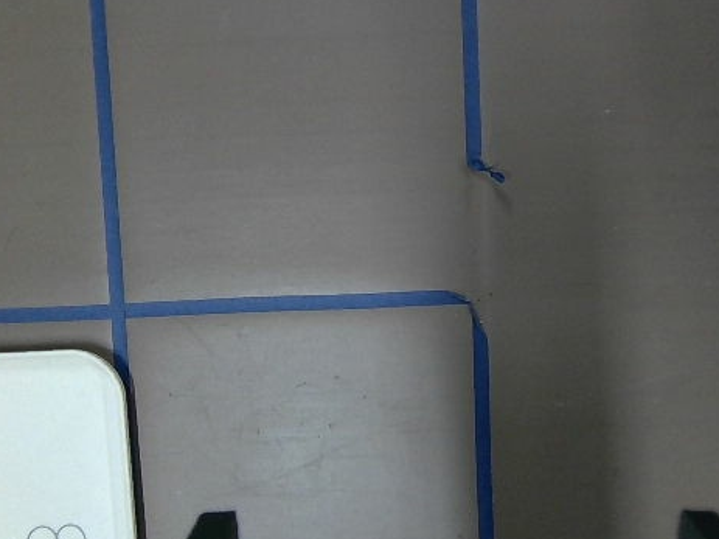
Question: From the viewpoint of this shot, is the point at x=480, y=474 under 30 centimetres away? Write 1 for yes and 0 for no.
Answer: 0

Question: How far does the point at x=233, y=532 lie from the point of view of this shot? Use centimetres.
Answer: 14.3 centimetres

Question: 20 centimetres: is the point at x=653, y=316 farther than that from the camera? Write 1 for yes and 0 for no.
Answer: 1

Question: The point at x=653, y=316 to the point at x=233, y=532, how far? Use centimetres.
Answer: 38.4 centimetres

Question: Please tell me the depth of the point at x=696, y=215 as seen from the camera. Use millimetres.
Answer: 452 millimetres

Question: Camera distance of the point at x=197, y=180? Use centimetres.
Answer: 48.1 centimetres

